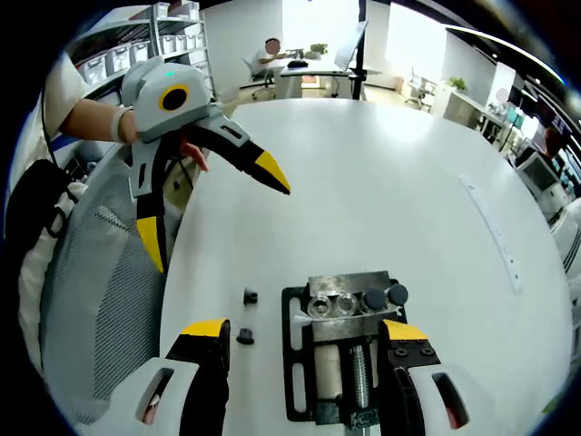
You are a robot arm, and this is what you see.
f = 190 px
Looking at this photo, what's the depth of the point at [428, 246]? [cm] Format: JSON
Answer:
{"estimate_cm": 23.7}
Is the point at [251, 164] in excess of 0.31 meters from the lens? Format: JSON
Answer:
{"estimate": false}
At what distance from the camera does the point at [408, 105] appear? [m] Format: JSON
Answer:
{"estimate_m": 2.825}
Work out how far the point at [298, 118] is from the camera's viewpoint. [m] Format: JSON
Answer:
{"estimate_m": 0.464}
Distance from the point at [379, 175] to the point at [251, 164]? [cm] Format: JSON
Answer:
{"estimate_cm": 24.3}
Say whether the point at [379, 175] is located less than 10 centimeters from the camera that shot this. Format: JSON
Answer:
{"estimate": false}
